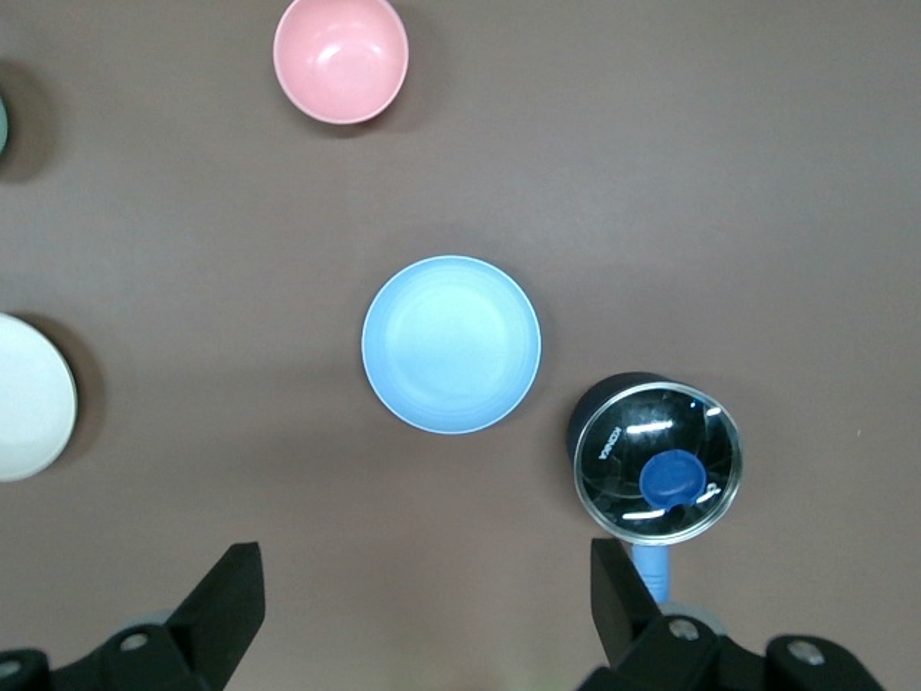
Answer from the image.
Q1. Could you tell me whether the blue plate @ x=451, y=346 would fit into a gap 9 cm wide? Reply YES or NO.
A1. NO

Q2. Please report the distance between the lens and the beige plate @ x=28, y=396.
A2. 63.4 cm

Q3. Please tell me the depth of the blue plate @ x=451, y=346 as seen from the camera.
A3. 64.2 cm

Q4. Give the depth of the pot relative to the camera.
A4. 55.2 cm

